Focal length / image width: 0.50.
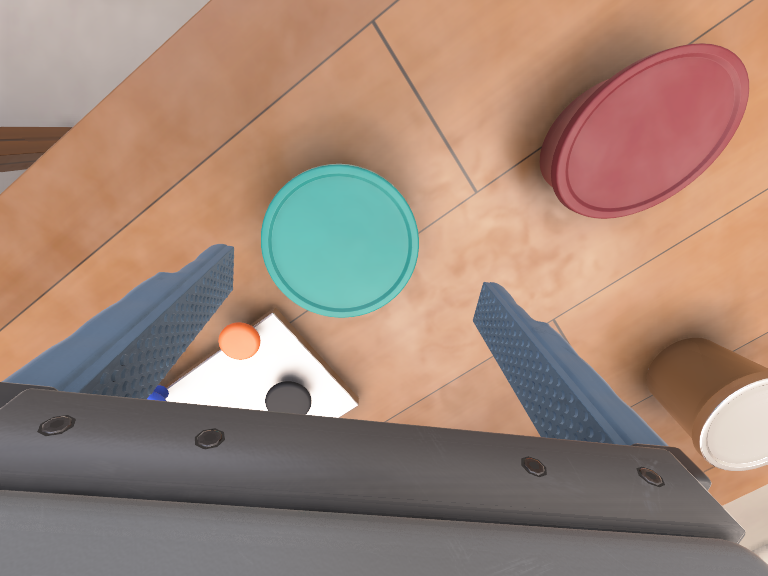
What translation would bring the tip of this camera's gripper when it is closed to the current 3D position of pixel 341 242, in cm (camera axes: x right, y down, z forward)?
(-1.5, -2.9, 5.3)

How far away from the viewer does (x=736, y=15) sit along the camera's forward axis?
0.276 m

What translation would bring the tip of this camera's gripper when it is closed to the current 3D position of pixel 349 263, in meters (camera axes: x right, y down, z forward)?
(-0.011, -0.015, 0.059)

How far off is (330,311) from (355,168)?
99 millimetres

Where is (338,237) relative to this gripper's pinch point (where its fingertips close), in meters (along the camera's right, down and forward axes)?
(-0.017, -0.032, 0.052)

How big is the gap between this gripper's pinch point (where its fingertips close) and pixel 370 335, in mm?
153

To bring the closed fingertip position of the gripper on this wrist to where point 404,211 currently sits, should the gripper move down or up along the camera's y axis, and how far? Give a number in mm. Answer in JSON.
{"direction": "up", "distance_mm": 48}

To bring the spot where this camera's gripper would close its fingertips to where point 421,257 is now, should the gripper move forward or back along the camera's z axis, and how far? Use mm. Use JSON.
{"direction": "forward", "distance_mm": 122}

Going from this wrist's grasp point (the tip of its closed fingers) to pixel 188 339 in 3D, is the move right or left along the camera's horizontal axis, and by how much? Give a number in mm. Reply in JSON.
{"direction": "left", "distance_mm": 61}

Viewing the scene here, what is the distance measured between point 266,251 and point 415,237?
9.8cm

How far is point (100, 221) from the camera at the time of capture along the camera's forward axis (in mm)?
304

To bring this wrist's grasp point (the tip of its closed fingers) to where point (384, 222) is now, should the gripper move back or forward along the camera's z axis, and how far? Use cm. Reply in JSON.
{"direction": "forward", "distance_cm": 5.0}

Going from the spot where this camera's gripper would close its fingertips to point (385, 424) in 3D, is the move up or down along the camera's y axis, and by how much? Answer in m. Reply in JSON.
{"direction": "down", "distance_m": 0.028}

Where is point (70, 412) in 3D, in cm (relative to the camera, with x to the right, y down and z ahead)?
(-5.3, 2.1, 6.7)

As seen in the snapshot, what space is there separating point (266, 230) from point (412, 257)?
9.7cm

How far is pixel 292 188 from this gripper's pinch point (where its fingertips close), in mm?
83

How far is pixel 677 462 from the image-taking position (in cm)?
8.2

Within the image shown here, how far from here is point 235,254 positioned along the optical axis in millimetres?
320

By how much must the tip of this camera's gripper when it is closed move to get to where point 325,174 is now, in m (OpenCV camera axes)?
(-0.023, -0.069, 0.035)

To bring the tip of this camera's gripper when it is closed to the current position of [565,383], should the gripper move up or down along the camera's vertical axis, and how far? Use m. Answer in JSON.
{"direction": "down", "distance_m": 0.032}
